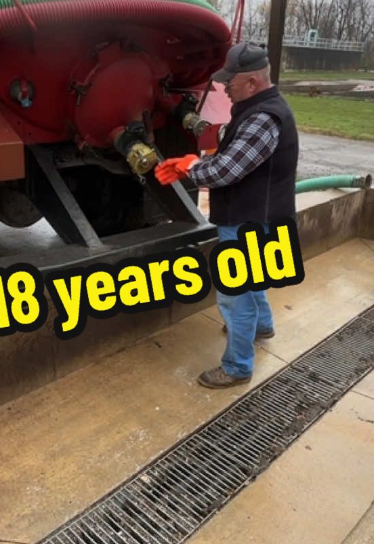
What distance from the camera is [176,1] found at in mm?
2610

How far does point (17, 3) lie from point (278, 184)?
1445mm

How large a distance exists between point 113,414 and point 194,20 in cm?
194

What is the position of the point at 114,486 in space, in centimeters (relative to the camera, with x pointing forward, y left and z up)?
(224, 30, -87)

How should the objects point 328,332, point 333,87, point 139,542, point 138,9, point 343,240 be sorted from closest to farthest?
point 139,542 → point 138,9 → point 328,332 → point 343,240 → point 333,87

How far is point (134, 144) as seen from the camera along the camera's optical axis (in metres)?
2.85

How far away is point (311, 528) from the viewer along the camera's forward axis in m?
2.14

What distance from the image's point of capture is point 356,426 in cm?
275

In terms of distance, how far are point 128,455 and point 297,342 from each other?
4.89ft

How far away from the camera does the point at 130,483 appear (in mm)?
2265

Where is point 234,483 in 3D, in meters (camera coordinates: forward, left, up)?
(2.32, -0.19, -0.87)

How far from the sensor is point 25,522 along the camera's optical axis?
6.65ft

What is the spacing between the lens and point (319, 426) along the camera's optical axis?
8.93ft

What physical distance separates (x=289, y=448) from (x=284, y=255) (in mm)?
968

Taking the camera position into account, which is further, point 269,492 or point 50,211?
point 50,211

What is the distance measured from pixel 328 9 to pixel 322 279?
53885 mm

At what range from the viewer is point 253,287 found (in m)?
2.88

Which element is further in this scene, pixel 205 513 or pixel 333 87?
pixel 333 87

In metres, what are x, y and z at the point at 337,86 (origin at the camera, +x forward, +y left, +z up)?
(31.64, -8.24, 10.26)

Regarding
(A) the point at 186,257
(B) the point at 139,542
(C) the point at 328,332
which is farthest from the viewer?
(C) the point at 328,332

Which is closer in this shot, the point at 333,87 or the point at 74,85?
the point at 74,85

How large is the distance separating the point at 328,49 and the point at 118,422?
4617cm

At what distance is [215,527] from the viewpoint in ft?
6.91
